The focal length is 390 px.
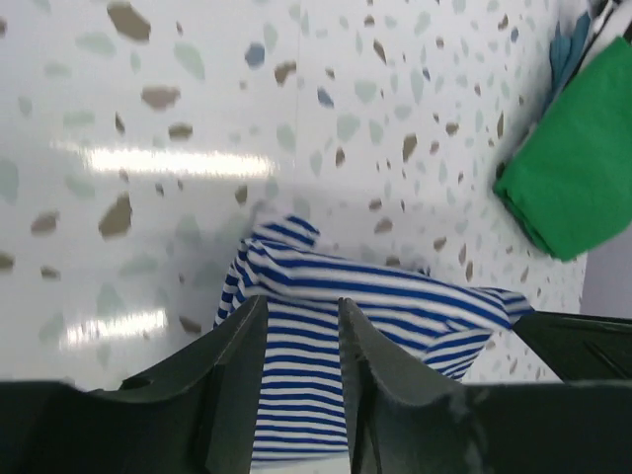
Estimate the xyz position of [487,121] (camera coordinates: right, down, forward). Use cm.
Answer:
(16.4, -11.8, 38.0)

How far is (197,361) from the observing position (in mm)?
84

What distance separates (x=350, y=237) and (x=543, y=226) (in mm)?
252

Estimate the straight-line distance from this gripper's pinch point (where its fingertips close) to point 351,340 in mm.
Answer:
41

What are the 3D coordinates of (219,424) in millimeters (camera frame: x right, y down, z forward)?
(-23, 41, 85)

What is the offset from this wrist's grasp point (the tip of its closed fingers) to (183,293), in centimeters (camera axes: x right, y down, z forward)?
(-7.7, 0.8, 8.6)

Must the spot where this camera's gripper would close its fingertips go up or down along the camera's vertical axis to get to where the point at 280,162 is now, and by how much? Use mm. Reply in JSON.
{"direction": "up", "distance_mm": 77}

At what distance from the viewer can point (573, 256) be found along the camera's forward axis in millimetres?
454

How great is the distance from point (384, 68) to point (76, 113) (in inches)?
8.41

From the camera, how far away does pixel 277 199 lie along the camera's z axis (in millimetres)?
262

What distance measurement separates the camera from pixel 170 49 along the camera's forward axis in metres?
0.21

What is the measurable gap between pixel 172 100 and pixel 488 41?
1.006ft

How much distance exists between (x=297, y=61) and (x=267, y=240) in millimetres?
121

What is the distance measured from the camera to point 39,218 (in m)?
0.19

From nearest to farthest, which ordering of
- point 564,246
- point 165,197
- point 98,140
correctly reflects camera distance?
point 98,140 → point 165,197 → point 564,246

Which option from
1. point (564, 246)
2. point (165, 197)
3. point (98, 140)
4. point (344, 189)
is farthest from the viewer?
point (564, 246)

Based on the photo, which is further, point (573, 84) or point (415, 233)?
point (573, 84)

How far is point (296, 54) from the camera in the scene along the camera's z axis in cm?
25.4

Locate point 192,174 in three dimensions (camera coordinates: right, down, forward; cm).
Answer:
(-7.7, -3.9, 22.7)

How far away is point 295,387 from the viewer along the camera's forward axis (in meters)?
0.27

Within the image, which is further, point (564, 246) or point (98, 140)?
point (564, 246)

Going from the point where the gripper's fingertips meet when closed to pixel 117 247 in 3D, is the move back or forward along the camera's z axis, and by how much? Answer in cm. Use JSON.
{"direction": "forward", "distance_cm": 6.2}

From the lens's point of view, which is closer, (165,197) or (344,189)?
(165,197)

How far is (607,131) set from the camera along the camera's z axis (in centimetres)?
39.7

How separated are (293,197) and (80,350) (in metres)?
0.15

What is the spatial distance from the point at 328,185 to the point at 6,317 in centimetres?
20.2

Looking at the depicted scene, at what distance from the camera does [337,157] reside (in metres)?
0.28
